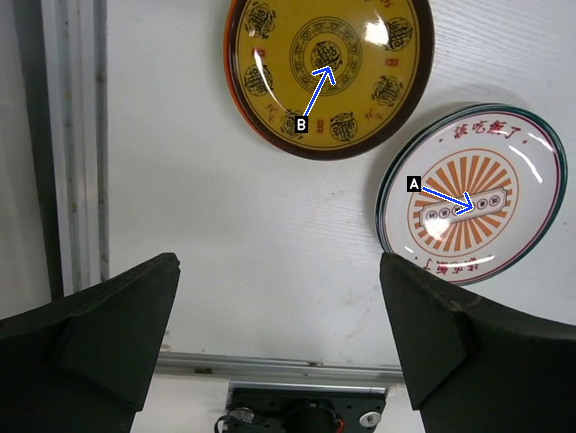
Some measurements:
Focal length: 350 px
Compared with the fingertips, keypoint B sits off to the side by 0.035 m right.
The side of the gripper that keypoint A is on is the right.
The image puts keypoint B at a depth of 0.264 m.
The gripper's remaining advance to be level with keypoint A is 0.140 m.
